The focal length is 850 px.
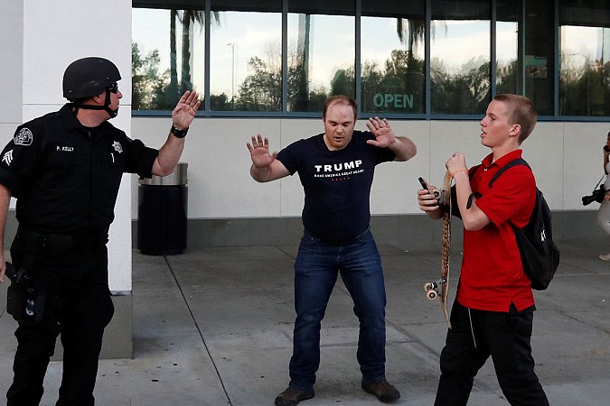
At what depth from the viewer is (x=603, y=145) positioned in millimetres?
13370

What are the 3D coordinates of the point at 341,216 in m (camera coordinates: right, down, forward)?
(0.21, 0.08, 5.01)

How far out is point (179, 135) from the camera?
4.32 m

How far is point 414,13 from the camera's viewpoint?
12623mm

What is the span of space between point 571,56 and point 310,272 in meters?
9.60

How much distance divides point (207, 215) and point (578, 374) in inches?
269

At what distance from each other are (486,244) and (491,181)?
0.28 metres

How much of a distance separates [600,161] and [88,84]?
1083cm

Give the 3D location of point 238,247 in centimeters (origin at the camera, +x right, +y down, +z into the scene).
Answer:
(-93, 62, 1173)

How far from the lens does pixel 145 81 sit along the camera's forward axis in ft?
38.3

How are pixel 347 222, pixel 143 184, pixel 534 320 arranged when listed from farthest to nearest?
1. pixel 143 184
2. pixel 534 320
3. pixel 347 222

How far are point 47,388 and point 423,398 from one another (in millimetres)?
2340

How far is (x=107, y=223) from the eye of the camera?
4223 mm

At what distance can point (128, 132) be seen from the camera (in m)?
5.74

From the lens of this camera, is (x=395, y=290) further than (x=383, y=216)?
No

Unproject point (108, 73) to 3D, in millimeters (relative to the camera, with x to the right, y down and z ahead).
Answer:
(-964, -637, 4161)

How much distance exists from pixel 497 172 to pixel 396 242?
28.3ft

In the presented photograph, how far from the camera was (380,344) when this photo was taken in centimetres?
521

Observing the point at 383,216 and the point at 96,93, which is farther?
the point at 383,216

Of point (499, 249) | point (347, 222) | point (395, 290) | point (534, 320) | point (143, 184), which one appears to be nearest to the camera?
point (499, 249)

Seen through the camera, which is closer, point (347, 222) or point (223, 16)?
point (347, 222)

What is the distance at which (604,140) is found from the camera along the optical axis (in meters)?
13.3

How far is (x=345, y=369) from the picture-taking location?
5.83 m
